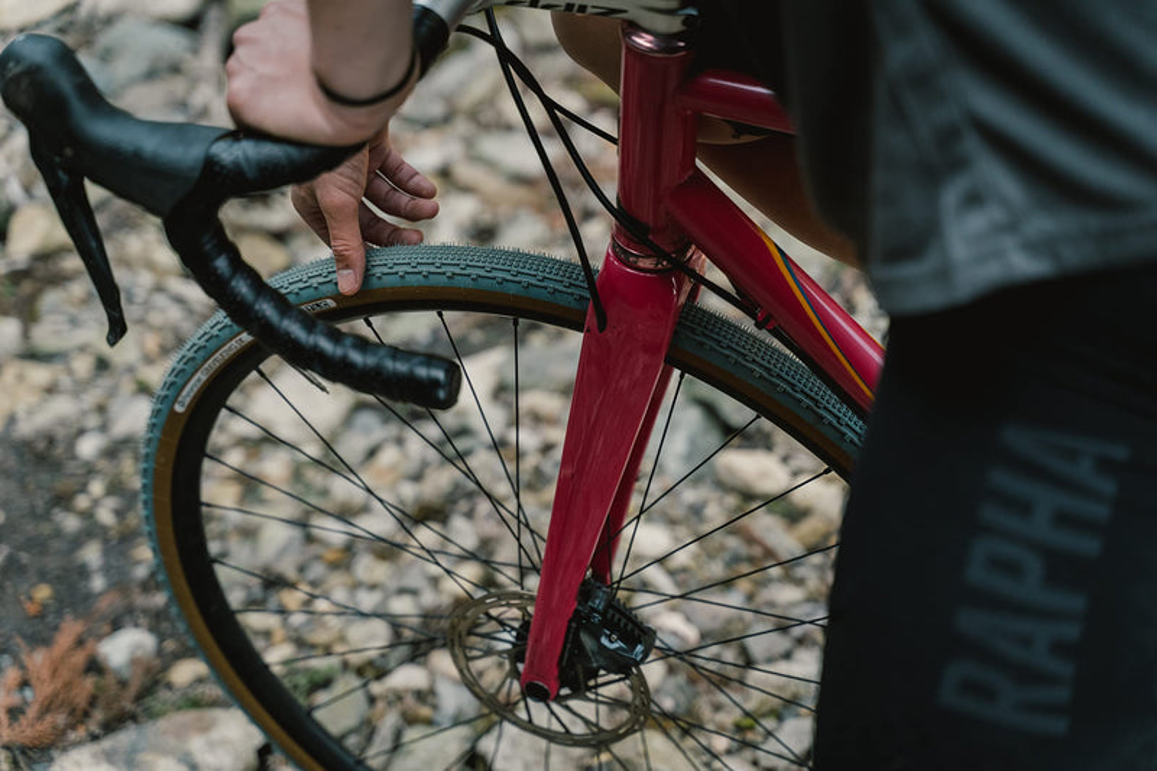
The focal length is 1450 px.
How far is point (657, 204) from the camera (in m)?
0.885
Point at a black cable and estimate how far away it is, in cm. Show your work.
Position in the image: (550, 172)
Endpoints: (486, 10), (605, 326)
Apparent span = sqrt((605 - 486)^2 + (326 - 10)^2) = 338 px
Physical span: about 21.2 cm
Distance from the camera = focal length * physical span / apparent span = 1450 * 21.2 / 338 = 90.9 cm
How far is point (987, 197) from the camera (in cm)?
66.0
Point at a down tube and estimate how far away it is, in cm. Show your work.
Position in the image: (780, 288)
Endpoints: (679, 187), (875, 386)
Apparent span = sqrt((875 - 679)^2 + (386 - 187)^2) = 279 px
Physical span: about 17.3 cm
Distance from the camera = focal length * physical span / apparent span = 1450 * 17.3 / 279 = 89.9 cm
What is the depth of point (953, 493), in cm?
73.1
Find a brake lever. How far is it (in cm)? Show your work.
Position in the image: (84, 237)
Endpoints: (38, 145), (123, 336)
Apparent span = sqrt((123 - 38)^2 + (336 - 145)^2) = 209 px
Physical span: about 11.9 cm
Distance from the camera = focal length * physical span / apparent span = 1450 * 11.9 / 209 = 82.6 cm
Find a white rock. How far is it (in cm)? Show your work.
Position in the image: (752, 472)
Endpoints: (716, 465), (790, 480)
Apparent span = sqrt((790 - 716)^2 + (480 - 465)^2) = 76 px
Physical span: about 8.2 cm
Distance from the camera = focal length * physical span / apparent span = 1450 * 8.2 / 76 = 156.4 cm
